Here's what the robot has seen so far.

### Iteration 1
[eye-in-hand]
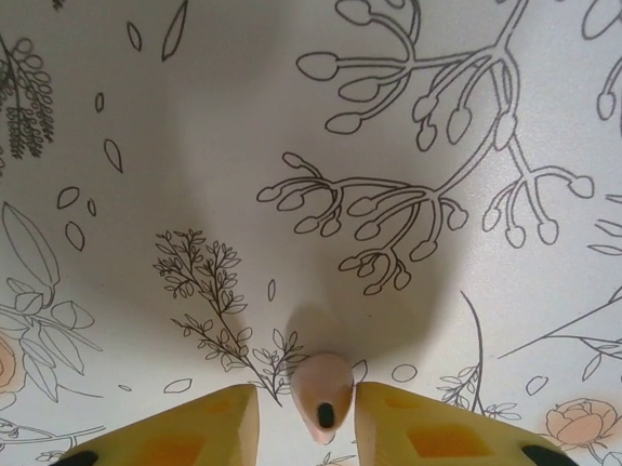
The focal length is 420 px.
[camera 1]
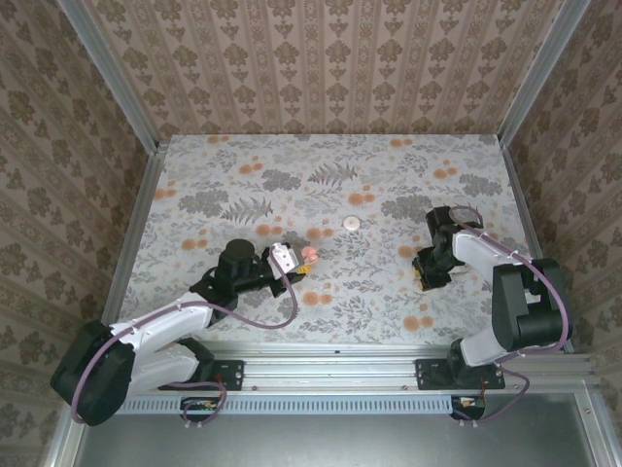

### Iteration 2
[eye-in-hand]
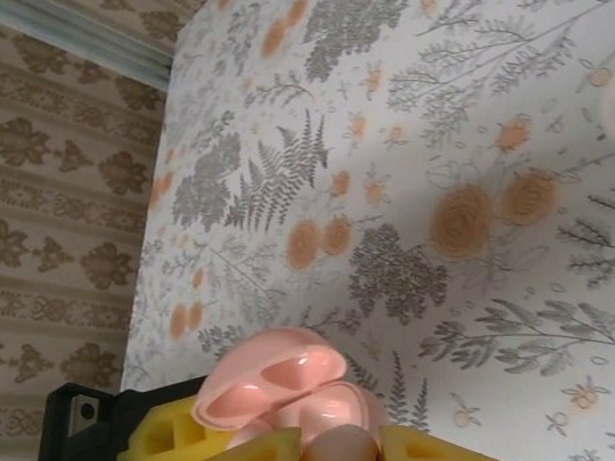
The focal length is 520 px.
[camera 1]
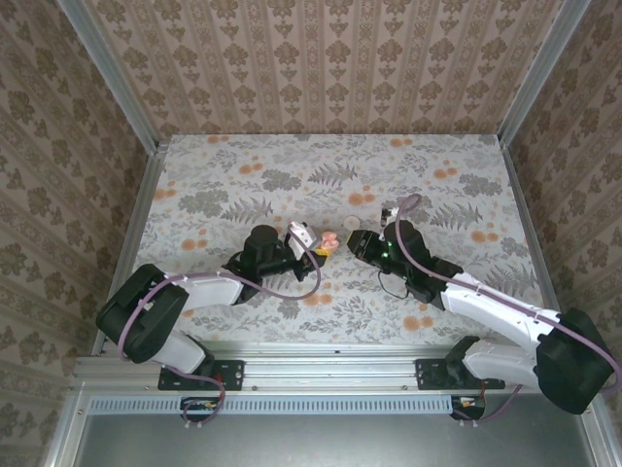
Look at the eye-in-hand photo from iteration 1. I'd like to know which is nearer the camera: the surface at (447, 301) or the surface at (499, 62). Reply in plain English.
The nearer one is the surface at (499, 62).
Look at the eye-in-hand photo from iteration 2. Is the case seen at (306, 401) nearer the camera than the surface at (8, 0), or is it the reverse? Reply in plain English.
The case seen at (306, 401), it seems.
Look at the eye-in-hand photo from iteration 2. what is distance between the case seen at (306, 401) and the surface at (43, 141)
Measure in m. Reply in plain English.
roughly 0.711 m
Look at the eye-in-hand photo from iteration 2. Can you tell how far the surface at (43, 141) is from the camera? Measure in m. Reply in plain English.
It's roughly 0.729 m from the lens.
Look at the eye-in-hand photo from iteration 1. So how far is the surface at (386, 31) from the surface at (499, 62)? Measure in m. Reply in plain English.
Estimated: 0.017 m.
